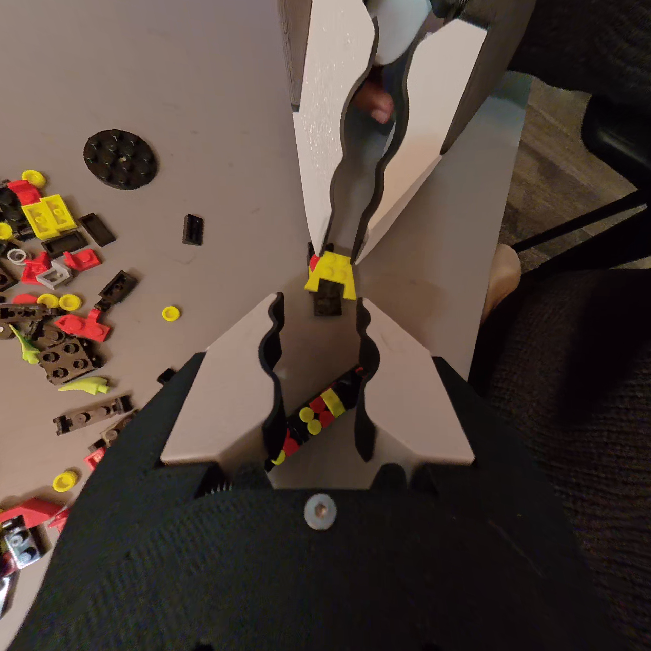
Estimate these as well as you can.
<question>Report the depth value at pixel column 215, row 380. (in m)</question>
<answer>0.083 m</answer>
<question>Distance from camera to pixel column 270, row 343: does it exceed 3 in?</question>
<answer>Yes</answer>
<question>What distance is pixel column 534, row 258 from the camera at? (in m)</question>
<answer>1.236 m</answer>
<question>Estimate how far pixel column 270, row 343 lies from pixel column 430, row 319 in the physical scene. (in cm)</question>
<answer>13.3 cm</answer>
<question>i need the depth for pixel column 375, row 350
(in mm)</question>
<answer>99 mm</answer>
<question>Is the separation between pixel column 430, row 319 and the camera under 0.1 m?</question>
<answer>No</answer>
